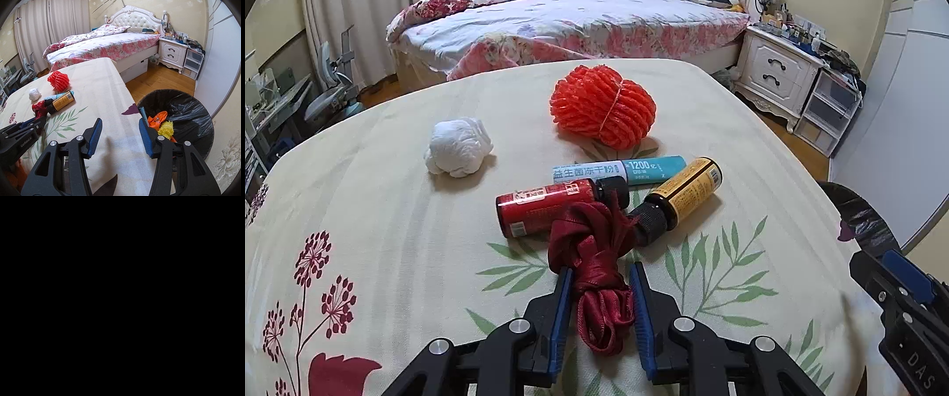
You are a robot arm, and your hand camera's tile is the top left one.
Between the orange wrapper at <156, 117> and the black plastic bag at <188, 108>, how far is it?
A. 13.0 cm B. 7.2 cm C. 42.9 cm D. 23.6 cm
A
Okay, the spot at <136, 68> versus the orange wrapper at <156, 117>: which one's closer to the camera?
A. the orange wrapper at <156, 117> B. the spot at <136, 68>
A
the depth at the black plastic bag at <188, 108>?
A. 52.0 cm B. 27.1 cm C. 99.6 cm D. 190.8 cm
B
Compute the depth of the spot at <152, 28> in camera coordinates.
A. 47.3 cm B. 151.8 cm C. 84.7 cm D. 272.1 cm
B
